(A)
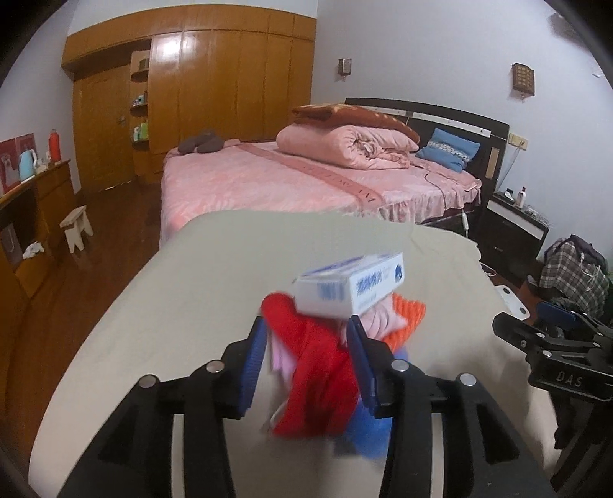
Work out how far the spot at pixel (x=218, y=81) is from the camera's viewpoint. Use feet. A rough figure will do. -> about 7 ft
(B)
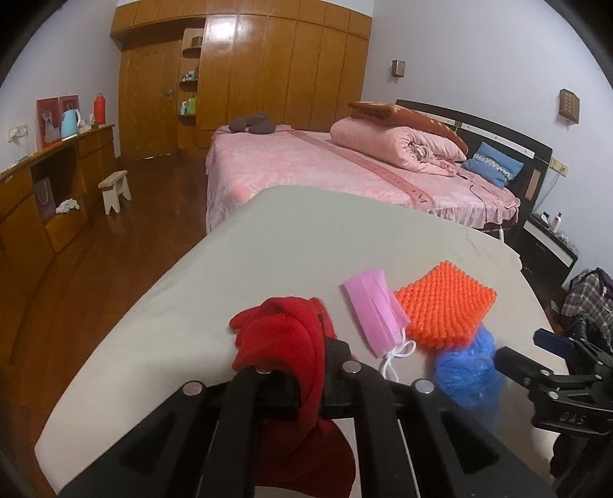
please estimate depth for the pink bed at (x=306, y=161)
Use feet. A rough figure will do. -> about 3 ft
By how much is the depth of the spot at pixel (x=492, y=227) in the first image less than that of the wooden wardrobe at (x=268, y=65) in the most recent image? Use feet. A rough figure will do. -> 3 ft
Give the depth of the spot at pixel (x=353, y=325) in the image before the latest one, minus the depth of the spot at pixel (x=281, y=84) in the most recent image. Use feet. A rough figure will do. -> -7 ft
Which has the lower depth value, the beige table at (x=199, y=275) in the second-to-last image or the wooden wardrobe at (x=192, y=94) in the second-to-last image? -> the beige table
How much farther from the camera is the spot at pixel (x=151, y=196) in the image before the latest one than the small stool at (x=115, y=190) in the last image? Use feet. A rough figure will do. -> 3 ft
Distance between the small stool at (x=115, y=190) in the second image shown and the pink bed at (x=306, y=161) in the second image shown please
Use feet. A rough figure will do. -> about 5 ft
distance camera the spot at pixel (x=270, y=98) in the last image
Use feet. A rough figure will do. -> about 8 ft
